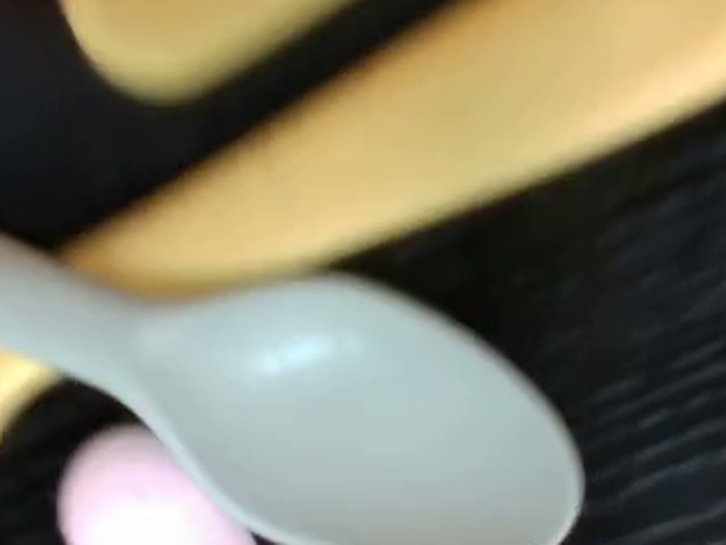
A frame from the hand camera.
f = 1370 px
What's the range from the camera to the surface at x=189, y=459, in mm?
174 millimeters
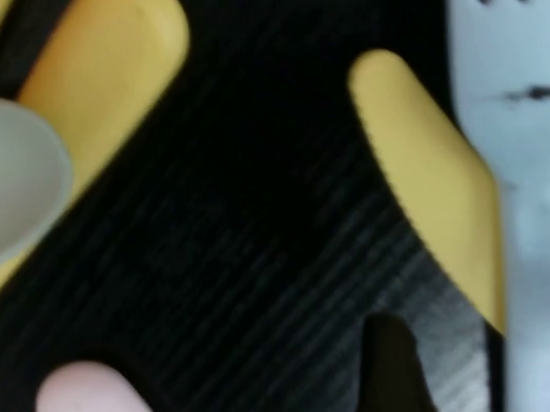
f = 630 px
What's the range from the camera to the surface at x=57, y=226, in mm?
136 millimeters
